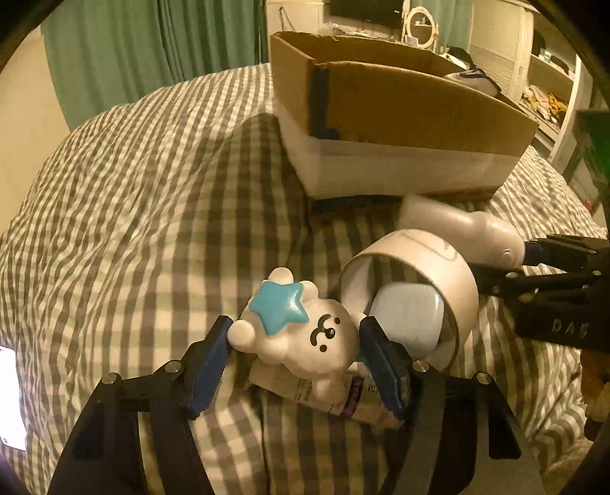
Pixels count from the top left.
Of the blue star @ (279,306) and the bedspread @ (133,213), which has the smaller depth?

blue star

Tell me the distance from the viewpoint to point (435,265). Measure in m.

0.082

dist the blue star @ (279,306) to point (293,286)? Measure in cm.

1.2

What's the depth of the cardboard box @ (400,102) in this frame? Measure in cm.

8.6

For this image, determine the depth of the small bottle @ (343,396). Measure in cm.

9.9

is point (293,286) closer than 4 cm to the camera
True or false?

False

